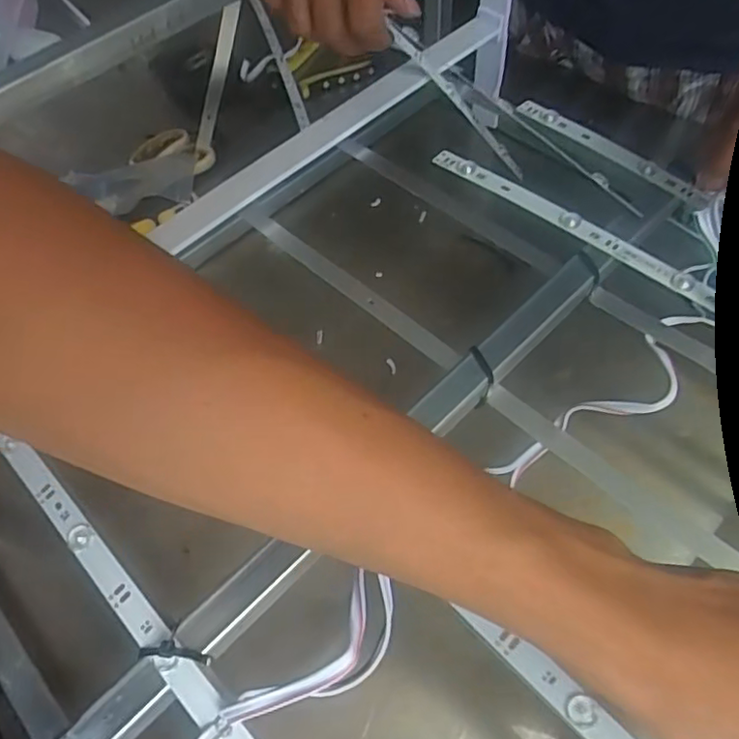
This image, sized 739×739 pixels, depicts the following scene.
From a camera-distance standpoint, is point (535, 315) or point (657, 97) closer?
point (535, 315)

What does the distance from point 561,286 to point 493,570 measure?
22.3cm

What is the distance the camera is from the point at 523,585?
0.599 feet

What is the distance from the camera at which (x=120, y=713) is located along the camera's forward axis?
0.263m

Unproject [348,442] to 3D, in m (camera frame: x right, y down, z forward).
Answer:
(-0.006, 0.021, 0.178)

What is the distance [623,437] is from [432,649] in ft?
0.647

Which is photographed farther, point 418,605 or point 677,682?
point 418,605

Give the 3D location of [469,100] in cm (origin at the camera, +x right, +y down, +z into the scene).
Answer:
(8.6, -23.0, 52.4)

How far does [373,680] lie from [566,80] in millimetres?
613

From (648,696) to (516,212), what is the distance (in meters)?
0.302

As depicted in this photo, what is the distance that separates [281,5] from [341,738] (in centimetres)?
45.0

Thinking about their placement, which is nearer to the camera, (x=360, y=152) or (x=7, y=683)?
(x=7, y=683)

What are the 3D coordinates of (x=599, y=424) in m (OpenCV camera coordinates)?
(0.165, 0.039, 0.442)

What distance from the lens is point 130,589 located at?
28.9 centimetres

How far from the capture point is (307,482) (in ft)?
0.577

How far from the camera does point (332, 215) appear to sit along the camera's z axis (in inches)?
22.19

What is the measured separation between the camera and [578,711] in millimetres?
252

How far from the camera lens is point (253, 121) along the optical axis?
0.654m

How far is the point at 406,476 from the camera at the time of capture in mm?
181

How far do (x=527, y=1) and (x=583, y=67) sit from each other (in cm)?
8.5

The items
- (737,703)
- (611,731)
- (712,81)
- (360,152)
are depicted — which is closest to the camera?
(737,703)

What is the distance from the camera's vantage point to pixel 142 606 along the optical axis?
285 millimetres

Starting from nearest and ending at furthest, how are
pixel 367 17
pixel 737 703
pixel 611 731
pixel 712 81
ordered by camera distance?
pixel 737 703 < pixel 611 731 < pixel 367 17 < pixel 712 81
